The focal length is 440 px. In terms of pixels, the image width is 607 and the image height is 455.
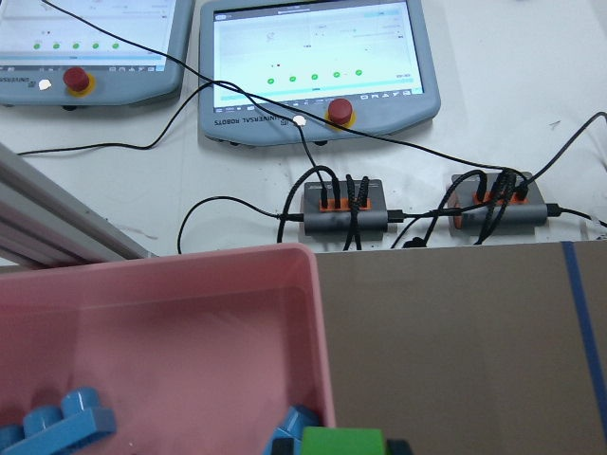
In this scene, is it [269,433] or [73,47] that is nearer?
[269,433]

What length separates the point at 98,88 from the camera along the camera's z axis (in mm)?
570

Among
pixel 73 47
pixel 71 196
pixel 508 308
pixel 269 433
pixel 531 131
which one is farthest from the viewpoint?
pixel 73 47

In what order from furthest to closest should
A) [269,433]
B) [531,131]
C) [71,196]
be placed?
[531,131] → [269,433] → [71,196]

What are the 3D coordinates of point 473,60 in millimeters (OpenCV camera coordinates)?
(229, -225, 594)

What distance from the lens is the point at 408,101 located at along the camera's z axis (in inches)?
21.16

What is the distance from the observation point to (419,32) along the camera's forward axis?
0.570m

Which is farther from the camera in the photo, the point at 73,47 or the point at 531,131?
the point at 73,47

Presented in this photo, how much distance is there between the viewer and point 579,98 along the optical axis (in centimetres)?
56.6

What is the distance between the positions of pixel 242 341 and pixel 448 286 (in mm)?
185

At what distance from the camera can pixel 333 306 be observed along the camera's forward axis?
0.385 m

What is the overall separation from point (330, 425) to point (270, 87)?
1.393 feet

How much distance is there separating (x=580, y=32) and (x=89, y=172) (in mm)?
688

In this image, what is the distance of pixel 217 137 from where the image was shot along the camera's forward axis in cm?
54.6

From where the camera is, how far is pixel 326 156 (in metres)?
0.556

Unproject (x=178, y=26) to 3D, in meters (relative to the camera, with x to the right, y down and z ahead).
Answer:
(-0.172, -0.273, 0.598)

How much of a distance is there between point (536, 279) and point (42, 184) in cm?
38.2

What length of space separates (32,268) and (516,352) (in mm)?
383

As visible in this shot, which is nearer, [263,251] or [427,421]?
[263,251]

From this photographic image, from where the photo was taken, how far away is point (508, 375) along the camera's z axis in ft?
1.180

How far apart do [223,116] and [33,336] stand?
1.040 ft

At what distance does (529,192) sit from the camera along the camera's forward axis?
0.494m

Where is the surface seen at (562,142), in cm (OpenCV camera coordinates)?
(32.2, -10.4, 54.6)
